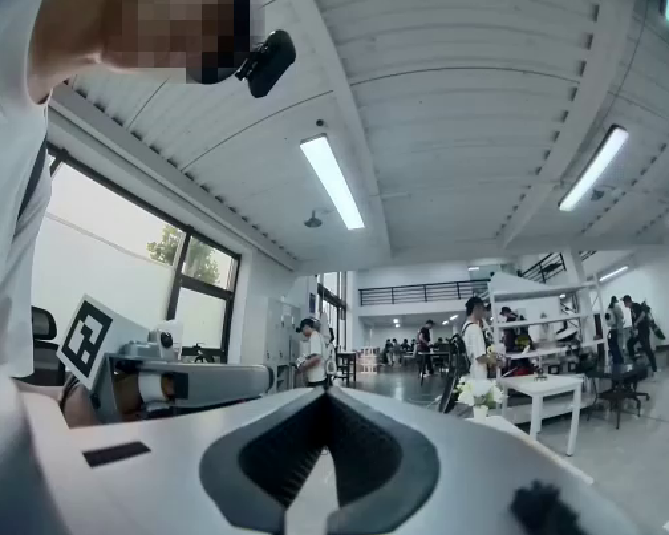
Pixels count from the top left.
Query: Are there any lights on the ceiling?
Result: Yes, long bright light fixtures hang from the ceiling.
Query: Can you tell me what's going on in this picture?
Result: A gripper's dark jaws are in the foreground of a large, bright indoor workspace with windows on the left, white furniture on the right and several people standing around.
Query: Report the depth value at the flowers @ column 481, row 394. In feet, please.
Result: About 1.8 feet
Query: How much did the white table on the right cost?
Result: Can't tell from the photo.
